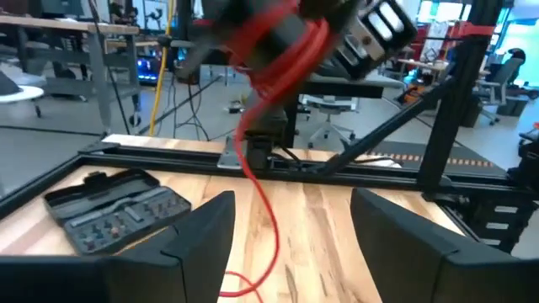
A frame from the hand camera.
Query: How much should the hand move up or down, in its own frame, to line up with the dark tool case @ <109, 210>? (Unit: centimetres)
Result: down: 16.2 cm
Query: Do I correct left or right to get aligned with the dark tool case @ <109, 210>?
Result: left
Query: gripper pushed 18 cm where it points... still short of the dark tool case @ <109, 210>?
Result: yes
